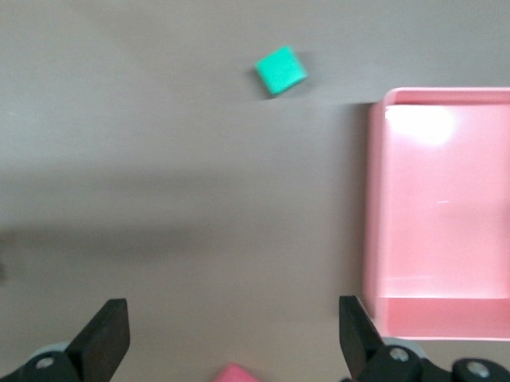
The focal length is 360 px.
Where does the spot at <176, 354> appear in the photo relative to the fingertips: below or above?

below

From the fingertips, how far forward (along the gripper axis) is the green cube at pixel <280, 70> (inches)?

13.1

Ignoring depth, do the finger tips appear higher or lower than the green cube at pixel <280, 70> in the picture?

lower

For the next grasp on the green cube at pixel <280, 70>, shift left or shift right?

right

